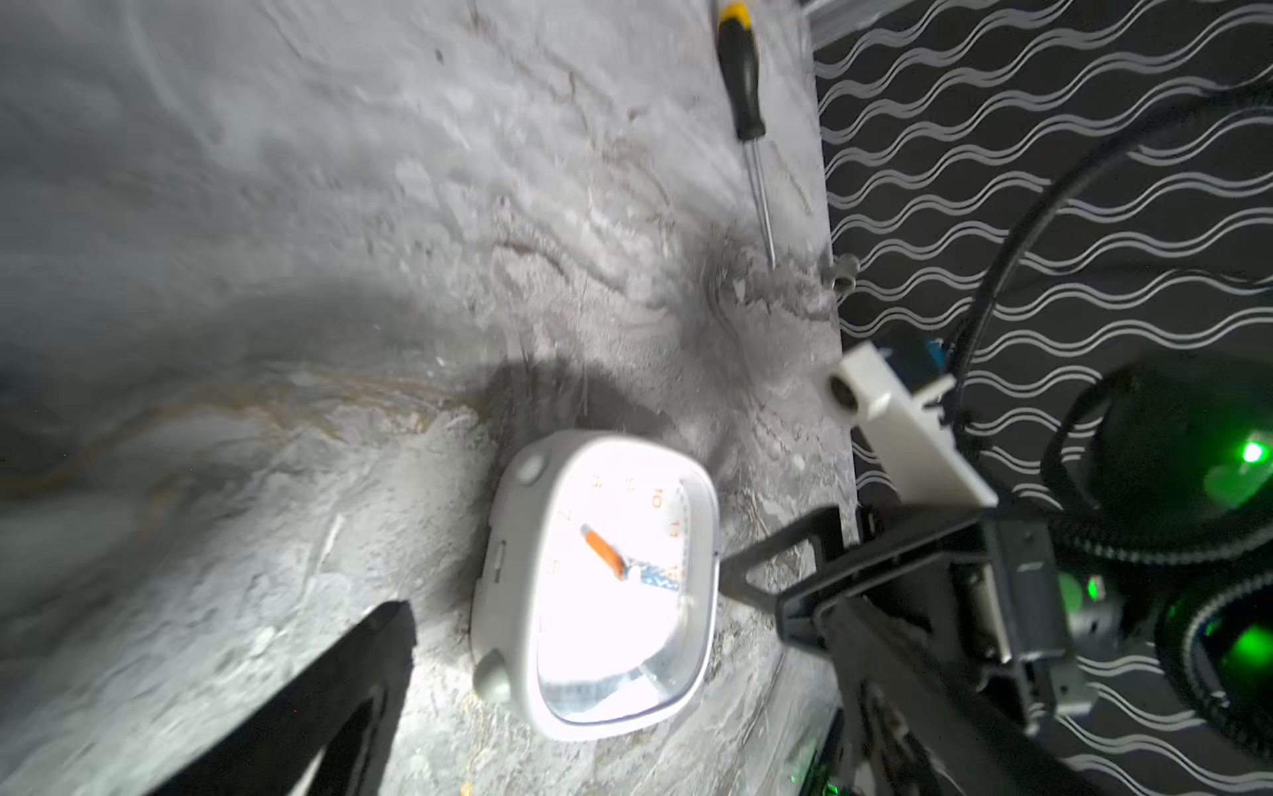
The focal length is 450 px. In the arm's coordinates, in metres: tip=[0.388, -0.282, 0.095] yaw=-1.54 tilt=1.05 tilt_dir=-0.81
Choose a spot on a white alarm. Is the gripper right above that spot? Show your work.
White alarm: at (594, 601)
Where the gripper would land: (431, 568)
Offset right in the picture ≈ 0.041 m
Offset up in the picture ≈ -0.013 m
Picture right, in the arm's axes = (cos(yaw), sin(yaw)) = (cos(-1.54), sin(-1.54)) = (0.031, -1.000)
Picture up, in the arm's axes = (-sin(yaw), cos(yaw)) = (1.000, 0.031)
Move = offset right · picture right + offset up · picture up = 0.041 · (0.031, -1.000) + (-0.013) · (1.000, 0.031) = (-0.012, -0.041) m
Goal = tip + move = (0.388, -0.282) + (-0.012, -0.041) = (0.376, -0.323) m
Distance to move = √((-0.012)² + (-0.041)²) = 0.043 m
Lined up (within 0.02 m)? 0.043 ≥ 0.02, so no
